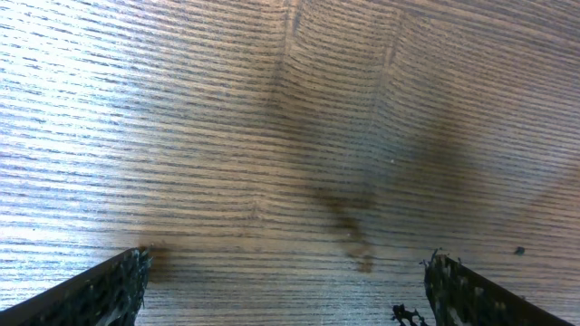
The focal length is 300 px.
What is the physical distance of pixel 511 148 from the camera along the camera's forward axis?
124mm

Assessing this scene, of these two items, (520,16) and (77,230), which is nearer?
(77,230)

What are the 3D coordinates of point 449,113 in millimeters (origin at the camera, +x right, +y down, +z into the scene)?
(61, -19, 113)

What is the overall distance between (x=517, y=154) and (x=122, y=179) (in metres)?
0.154

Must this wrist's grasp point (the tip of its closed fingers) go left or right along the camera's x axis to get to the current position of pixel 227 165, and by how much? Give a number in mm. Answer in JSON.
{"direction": "left", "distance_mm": 20}

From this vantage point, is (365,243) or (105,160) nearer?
(105,160)

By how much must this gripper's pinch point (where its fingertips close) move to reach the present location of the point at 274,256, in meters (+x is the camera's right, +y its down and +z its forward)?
(-0.005, 0.001, 0.013)

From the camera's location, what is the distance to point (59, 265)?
0.302ft

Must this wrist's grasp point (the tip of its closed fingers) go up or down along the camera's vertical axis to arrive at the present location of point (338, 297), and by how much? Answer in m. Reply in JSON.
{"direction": "down", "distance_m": 0.021}

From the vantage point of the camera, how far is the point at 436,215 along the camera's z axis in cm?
12.2

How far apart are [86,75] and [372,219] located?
10.6 cm

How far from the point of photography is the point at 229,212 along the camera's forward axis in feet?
0.332

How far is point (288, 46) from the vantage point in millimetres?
94

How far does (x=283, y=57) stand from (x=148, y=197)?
0.205 ft

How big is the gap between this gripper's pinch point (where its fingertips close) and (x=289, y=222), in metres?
0.017

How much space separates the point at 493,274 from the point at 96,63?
0.590 feet

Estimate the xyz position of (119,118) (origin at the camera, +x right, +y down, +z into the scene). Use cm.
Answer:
(-5.1, -1.4, 8.7)

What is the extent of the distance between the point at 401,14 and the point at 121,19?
88 mm

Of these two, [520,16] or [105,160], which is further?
[520,16]

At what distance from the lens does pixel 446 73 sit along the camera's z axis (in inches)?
4.30

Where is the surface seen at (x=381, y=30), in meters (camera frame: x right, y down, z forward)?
(0.031, -0.046, 0.100)

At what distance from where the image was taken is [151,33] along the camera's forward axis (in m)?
0.085

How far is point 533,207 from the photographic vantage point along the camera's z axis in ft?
0.440

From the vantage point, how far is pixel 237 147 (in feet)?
0.319

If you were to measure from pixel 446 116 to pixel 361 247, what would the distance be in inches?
2.40
